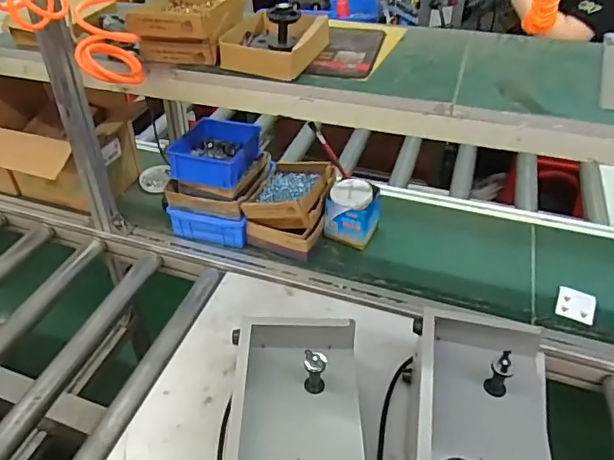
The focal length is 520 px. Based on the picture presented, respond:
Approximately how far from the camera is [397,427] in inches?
31.93

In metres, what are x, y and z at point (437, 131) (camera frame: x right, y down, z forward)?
(0.191, -0.146, 0.784)

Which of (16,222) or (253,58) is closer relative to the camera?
(253,58)

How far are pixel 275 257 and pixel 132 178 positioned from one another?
45.7 centimetres

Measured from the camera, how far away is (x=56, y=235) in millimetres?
1216

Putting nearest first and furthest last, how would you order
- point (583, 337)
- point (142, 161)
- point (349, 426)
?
point (349, 426)
point (583, 337)
point (142, 161)

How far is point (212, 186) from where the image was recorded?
3.367ft

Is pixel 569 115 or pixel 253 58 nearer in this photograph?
pixel 569 115

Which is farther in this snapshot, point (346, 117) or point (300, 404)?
point (346, 117)

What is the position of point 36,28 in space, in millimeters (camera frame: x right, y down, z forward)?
(-450, -334, 816)

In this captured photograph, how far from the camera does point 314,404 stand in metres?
0.73

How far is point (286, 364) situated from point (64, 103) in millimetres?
625

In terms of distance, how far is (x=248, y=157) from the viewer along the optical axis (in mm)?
1119

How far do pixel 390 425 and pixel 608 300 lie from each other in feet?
1.72

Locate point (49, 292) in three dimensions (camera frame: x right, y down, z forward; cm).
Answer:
(-54.7, 13.2, 106.5)

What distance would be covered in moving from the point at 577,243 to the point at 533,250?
0.09 metres

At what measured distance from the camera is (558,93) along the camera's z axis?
2.514ft

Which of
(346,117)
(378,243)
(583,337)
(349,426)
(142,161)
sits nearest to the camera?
(349,426)

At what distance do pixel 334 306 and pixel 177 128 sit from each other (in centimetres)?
66.4

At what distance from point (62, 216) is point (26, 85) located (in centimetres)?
32.1

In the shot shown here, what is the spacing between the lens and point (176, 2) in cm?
93.5

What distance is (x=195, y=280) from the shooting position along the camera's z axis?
108.9cm

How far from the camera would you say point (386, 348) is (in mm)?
889
